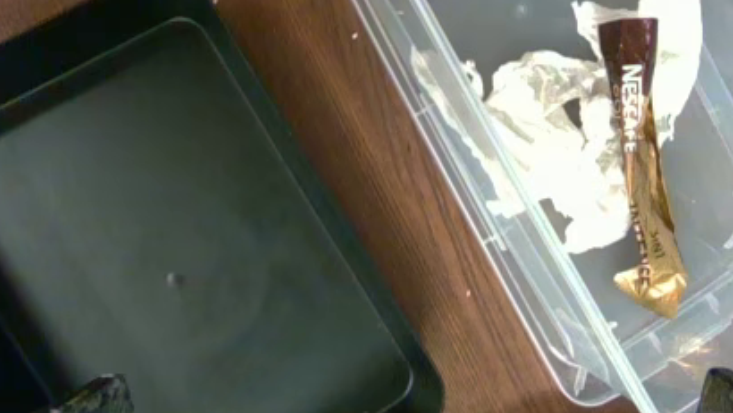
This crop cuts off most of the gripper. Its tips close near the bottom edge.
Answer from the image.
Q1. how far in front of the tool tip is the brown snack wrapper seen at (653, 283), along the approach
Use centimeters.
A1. 21.2

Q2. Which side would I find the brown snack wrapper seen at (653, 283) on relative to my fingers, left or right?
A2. right

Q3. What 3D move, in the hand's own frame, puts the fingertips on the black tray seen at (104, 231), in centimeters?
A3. left: 17.0, then down: 8.0, then forward: 19.9

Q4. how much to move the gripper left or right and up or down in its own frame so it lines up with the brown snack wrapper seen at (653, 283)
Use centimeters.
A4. right: 13.6, then down: 12.1

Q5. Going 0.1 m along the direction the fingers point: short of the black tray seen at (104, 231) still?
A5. Yep

